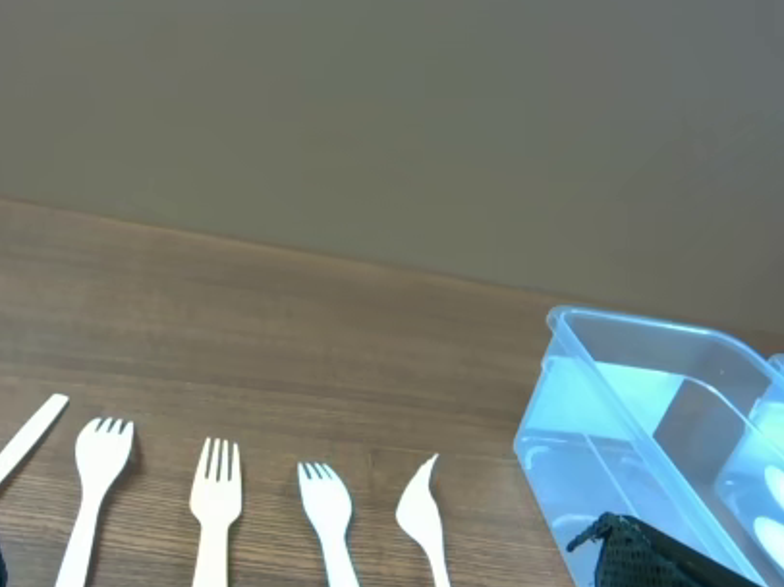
How far must I push the gripper forward so the fingertips line up with the forks @ (213,535)? 0.156m.
Compute the lateral displacement of the forks @ (213,535) from the center of the fingertips. Left by 0.043m.
